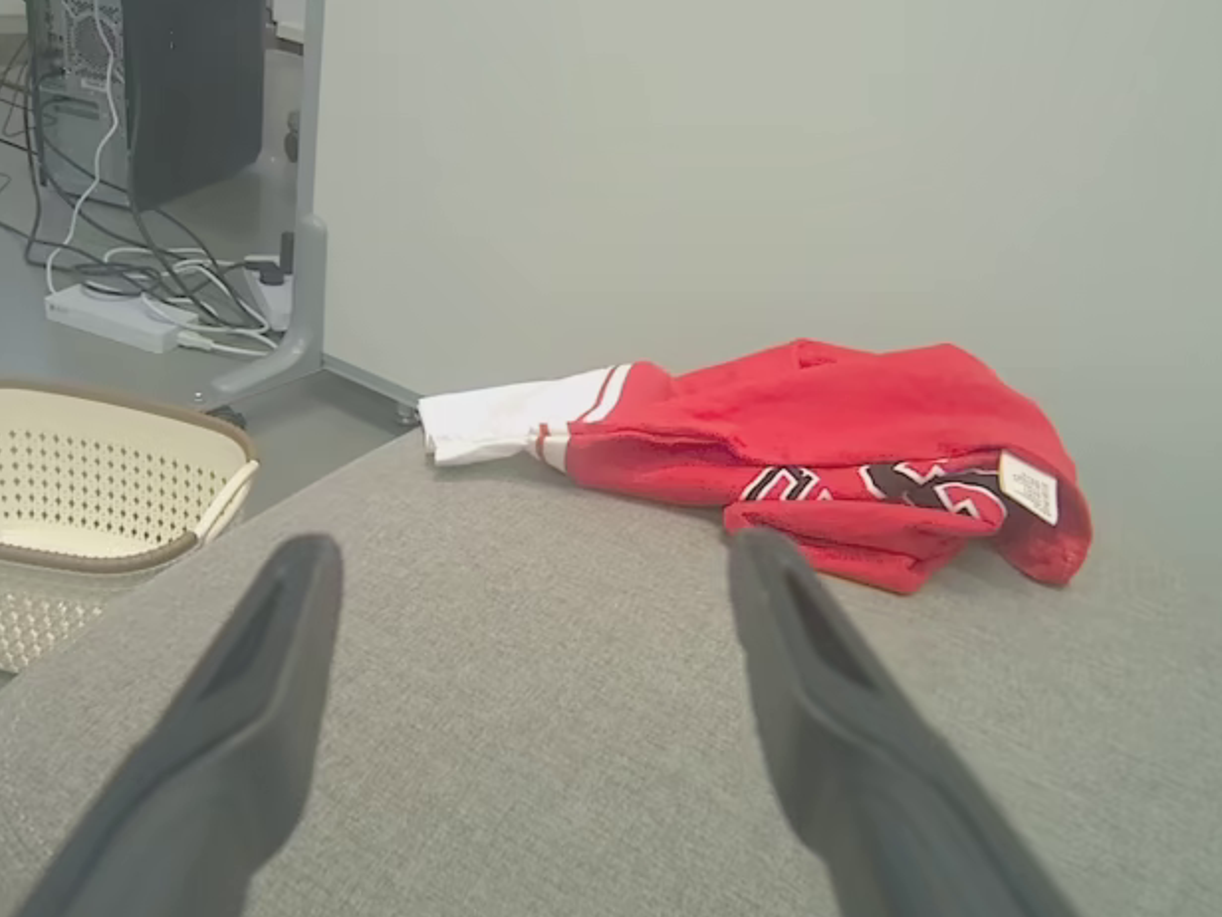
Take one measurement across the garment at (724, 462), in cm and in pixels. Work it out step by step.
Physical size ≈ 28.0 cm
Opposite edges: (430, 454), (1078, 472)
Apparent size = √((1078 − 430)² + (472 − 454)²) = 648 px
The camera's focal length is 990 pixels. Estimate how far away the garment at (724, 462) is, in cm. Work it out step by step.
Depth = focal length × physical size ÷ apparent size = 990 × 28.0 ÷ 648 = 42.8 cm
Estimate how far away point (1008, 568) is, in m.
0.433
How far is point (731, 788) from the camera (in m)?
0.303
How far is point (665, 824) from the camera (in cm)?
29.1
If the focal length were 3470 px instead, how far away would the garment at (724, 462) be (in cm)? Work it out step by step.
Depth = focal length × physical size ÷ apparent size = 3470 × 28.0 ÷ 648 = 149.9 cm
